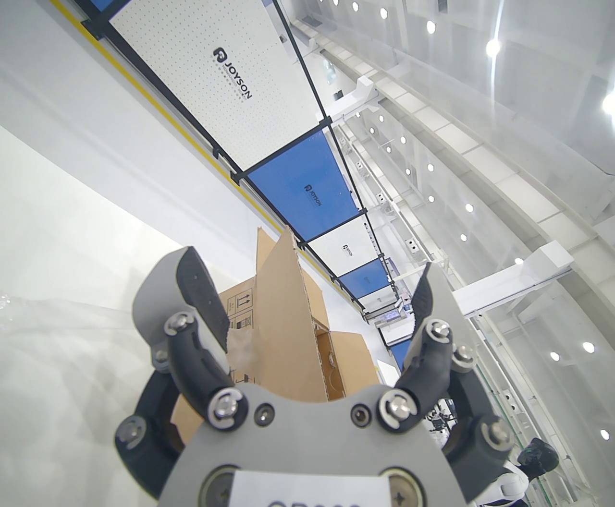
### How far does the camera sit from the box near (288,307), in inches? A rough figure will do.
10 in

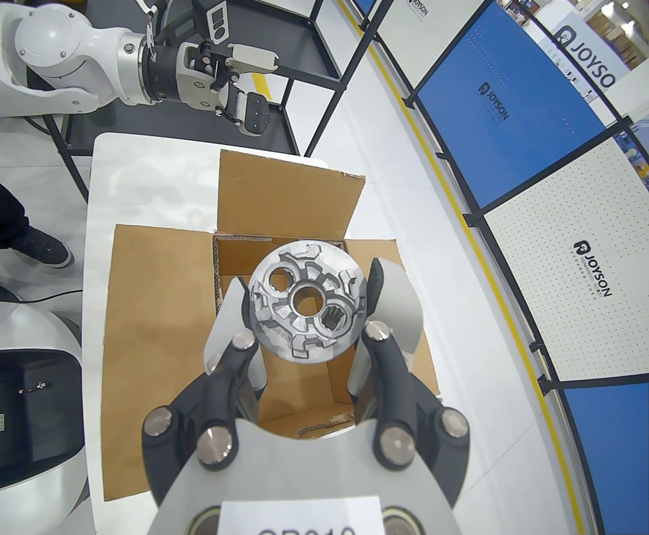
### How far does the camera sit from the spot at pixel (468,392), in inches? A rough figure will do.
56 in

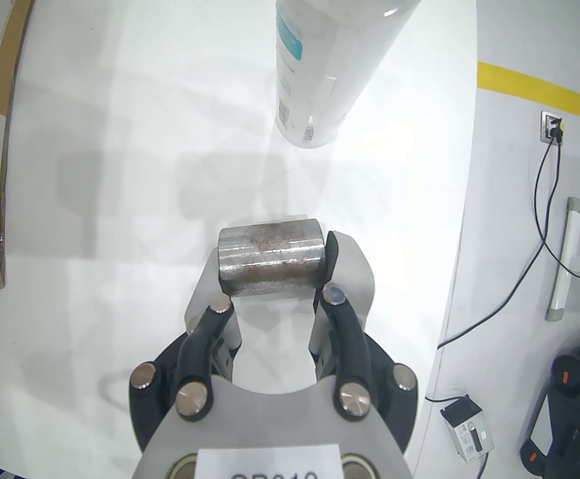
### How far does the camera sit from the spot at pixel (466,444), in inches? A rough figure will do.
31 in

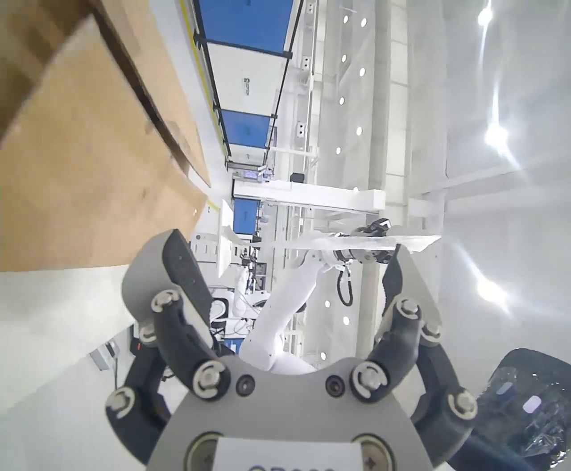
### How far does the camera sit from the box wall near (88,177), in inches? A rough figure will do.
5 in

